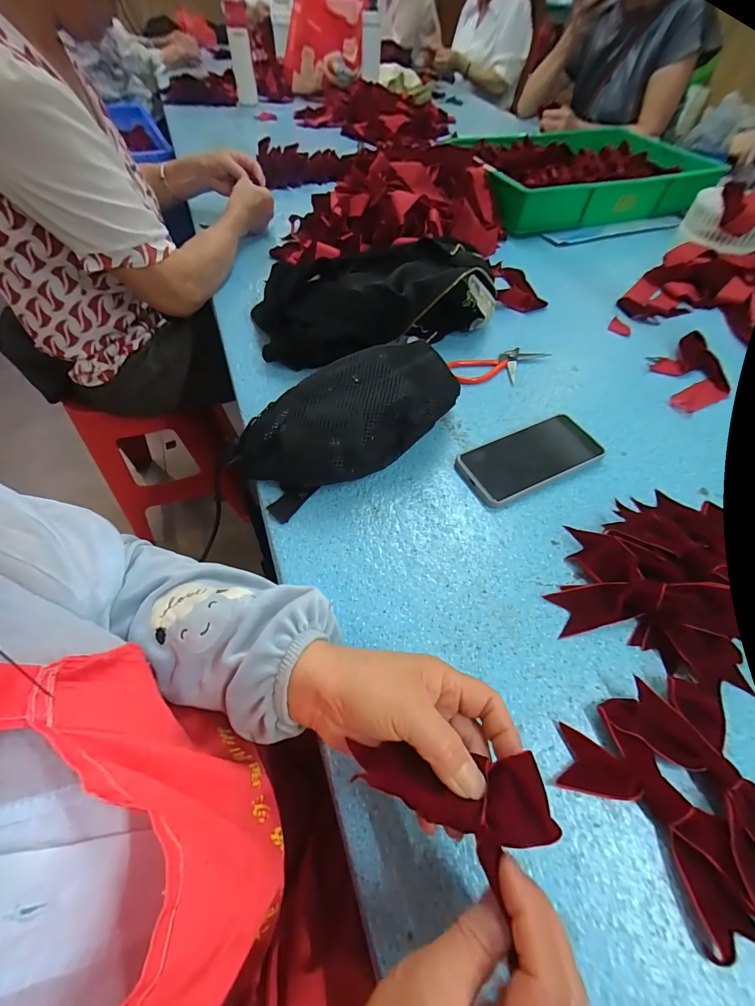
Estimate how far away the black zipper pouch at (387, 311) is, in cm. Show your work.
Edge pixels: (253, 323), (493, 282)
True size ~ 36.1 cm
Size in the image = sqrt((493 - 253)**2 + (323 - 282)**2) = 243 px
Focal length ~ 390 px
Distance = focal length * true size / size in the image = 390 * 36.1 / 243 = 57.9 cm
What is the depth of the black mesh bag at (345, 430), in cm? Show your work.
Edge pixels: (248, 479), (431, 346)
True size ~ 24.8 cm
Size in the image = sqrt((431 - 248)**2 + (479 - 346)**2) = 226 px
Distance = focal length * true size / size in the image = 390 * 24.8 / 226 = 42.8 cm
